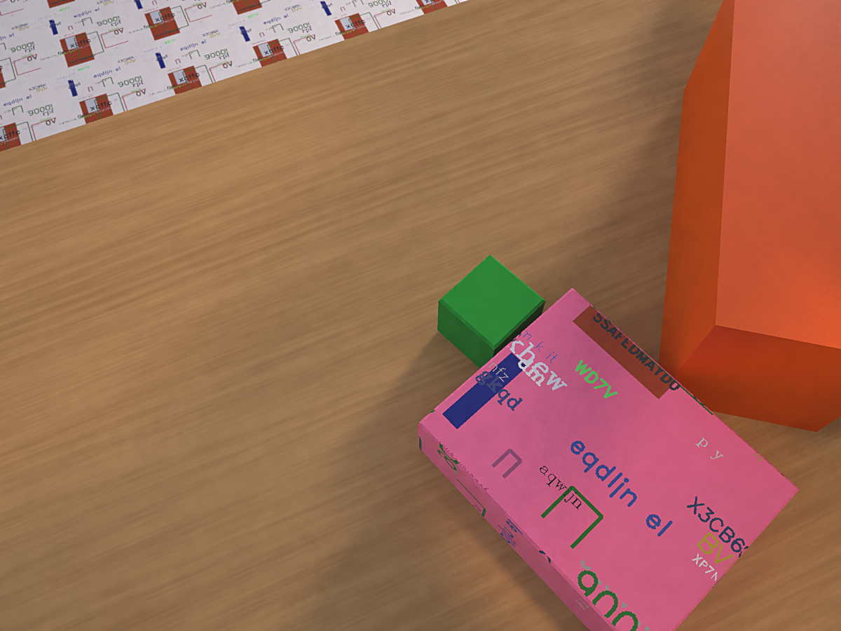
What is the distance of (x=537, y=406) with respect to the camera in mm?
247

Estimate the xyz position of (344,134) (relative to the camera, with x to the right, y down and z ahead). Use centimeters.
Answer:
(-3.2, -7.7, 32.9)

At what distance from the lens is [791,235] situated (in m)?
0.233

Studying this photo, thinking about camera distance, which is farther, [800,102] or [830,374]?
[800,102]

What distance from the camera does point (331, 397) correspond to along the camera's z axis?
0.912ft

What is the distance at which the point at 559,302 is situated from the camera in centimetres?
26.3

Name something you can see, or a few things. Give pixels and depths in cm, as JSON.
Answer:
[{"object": "box", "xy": [603, 471], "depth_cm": 23.8}]

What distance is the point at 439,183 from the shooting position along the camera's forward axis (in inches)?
12.52

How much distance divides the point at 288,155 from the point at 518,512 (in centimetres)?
17.8

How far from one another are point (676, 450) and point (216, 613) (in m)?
0.154

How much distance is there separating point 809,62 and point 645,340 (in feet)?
0.359

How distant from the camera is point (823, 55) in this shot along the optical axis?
26.4cm

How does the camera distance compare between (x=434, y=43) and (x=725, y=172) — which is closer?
(x=725, y=172)

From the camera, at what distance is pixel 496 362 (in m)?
0.253

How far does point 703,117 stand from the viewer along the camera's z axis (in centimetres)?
28.9

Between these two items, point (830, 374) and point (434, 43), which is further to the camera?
point (434, 43)

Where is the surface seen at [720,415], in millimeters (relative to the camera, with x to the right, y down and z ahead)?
(107, 35, 275)

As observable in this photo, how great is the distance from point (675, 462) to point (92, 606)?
190 mm
